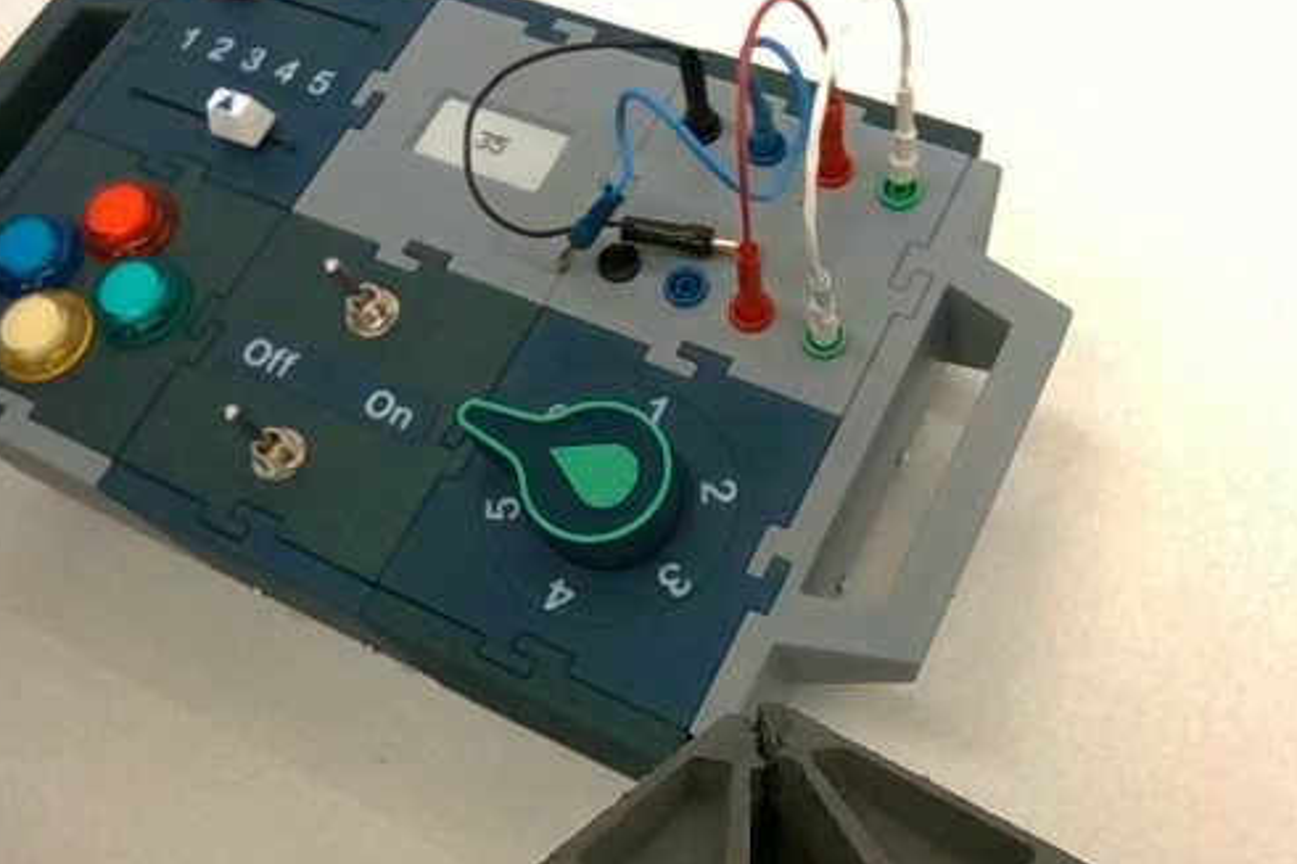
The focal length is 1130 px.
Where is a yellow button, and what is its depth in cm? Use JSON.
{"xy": [48, 326], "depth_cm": 36.0}
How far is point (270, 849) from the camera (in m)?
0.386
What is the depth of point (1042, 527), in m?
0.394
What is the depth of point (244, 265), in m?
0.369
